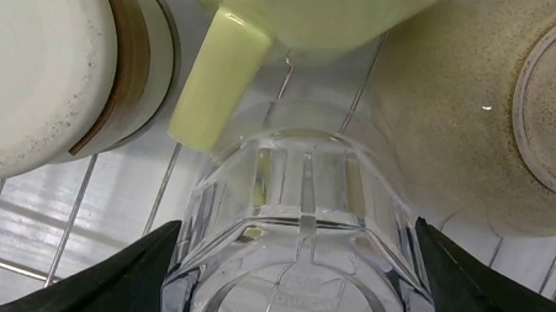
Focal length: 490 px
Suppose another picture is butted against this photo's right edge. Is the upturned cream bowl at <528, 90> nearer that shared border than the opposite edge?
Yes
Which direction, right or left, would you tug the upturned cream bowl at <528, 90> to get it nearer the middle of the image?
Left
